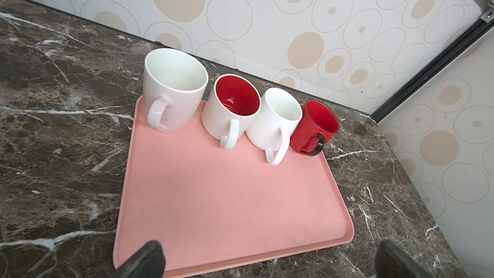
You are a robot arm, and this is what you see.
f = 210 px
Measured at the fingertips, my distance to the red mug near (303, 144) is 35.8 centimeters.
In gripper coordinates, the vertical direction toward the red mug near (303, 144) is down.
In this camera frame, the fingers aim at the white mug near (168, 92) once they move up.
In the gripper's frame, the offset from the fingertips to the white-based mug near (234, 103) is 5.9 centimeters to the left, 4.3 centimeters down and 31.7 centimeters forward.
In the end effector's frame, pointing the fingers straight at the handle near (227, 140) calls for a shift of 5.9 centimeters to the left and 6.8 centimeters down.
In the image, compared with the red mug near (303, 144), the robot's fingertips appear lower.
